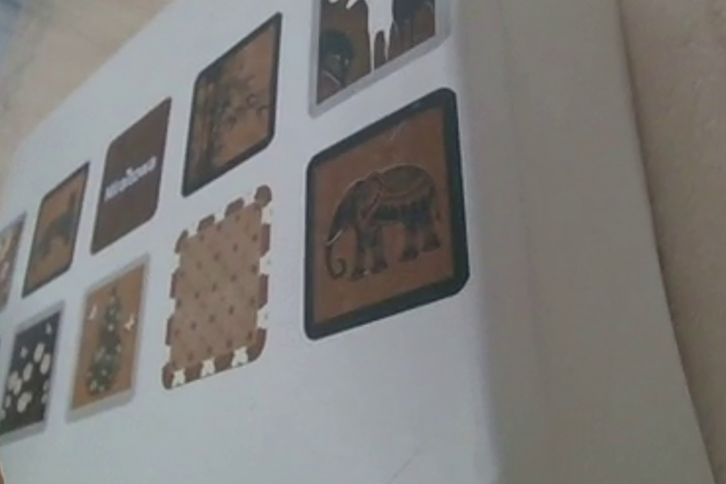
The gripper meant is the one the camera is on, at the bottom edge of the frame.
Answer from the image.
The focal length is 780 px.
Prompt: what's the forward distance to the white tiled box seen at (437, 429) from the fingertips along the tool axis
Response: The approach-axis offset between the TCP and the white tiled box seen at (437, 429) is 19 mm.

